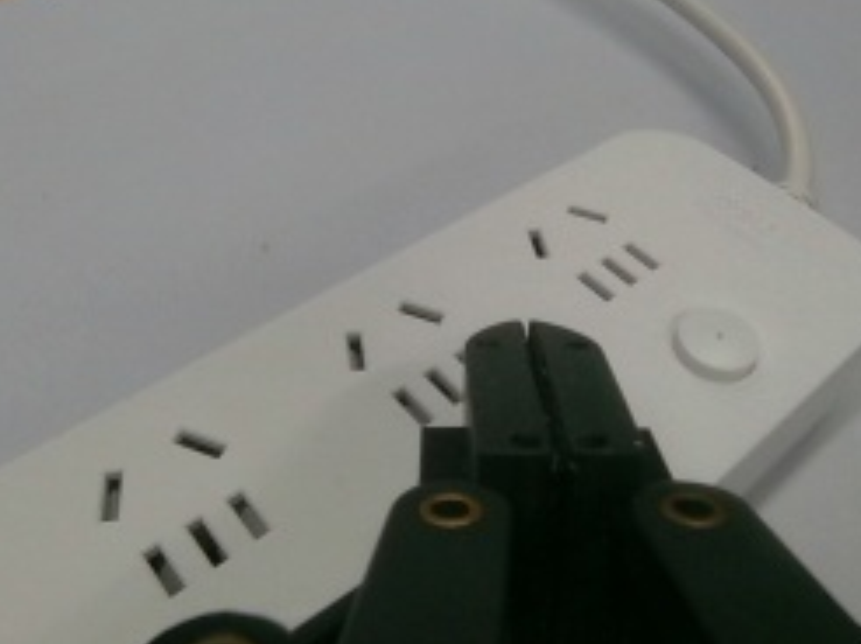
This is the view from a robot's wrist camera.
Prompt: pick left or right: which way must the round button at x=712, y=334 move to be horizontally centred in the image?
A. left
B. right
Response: A. left

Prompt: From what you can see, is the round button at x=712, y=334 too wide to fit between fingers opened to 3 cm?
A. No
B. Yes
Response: A. No

